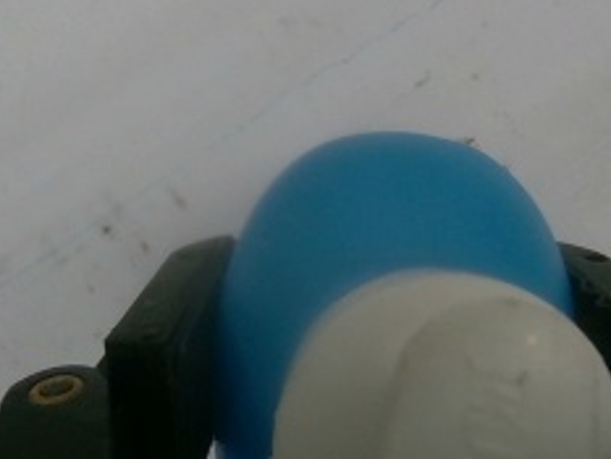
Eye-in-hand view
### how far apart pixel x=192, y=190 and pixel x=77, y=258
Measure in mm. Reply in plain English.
Measured point to point, pixel x=192, y=190 and pixel x=77, y=258 are 55 mm apart.

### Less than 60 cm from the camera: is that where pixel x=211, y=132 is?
yes

